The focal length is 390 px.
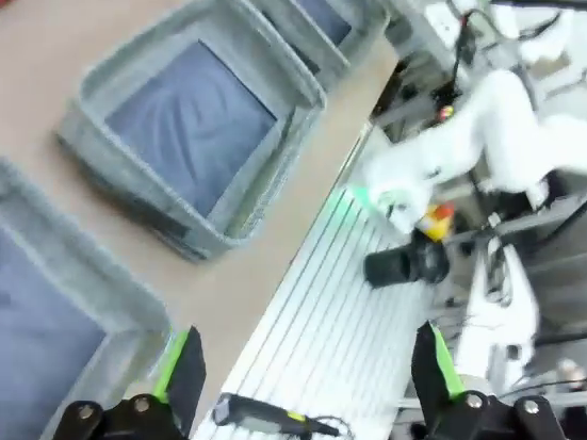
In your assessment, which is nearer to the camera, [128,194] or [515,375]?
[128,194]

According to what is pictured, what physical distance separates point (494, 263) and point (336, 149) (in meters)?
0.714

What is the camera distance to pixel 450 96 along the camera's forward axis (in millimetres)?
1733

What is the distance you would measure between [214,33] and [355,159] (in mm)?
486

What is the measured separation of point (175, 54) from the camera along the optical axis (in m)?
0.445

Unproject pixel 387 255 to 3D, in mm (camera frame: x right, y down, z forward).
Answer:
(200, 74, 807)

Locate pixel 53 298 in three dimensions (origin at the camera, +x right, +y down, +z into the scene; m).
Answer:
(-0.218, 0.070, 0.300)

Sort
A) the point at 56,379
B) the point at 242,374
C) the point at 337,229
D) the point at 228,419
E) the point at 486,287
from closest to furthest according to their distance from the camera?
the point at 56,379, the point at 228,419, the point at 242,374, the point at 337,229, the point at 486,287

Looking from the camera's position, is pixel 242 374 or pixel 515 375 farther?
pixel 515 375

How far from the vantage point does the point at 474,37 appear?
194.3 cm

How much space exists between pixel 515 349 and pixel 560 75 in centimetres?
257.7

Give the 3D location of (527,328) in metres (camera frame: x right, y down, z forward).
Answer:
(0.857, 0.385, 1.190)

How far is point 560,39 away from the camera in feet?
4.013

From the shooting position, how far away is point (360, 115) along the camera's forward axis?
69.2 cm

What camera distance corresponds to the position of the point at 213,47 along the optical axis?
48.9 cm

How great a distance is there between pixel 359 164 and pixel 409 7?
114.9 cm

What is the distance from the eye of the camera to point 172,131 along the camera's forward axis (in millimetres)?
423

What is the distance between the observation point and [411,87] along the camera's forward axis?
7.859 feet

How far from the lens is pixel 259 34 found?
476 mm

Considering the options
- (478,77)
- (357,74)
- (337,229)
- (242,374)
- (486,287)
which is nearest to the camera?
(242,374)

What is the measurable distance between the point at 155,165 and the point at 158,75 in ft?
0.392

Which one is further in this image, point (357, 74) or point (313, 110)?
point (357, 74)

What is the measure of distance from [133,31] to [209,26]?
10.6 cm
